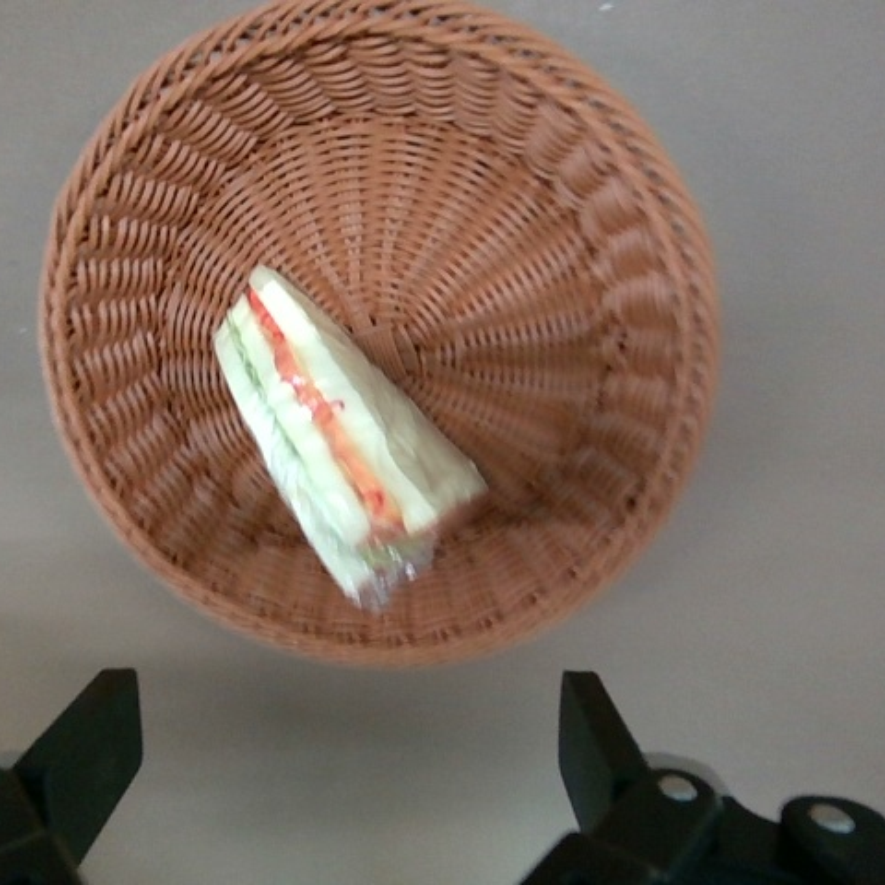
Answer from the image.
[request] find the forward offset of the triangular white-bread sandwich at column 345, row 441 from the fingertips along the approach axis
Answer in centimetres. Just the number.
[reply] 11.7
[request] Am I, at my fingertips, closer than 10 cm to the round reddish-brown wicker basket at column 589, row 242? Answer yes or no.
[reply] No
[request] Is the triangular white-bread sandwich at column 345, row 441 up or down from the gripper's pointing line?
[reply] up
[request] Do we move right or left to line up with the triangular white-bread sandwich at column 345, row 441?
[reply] left
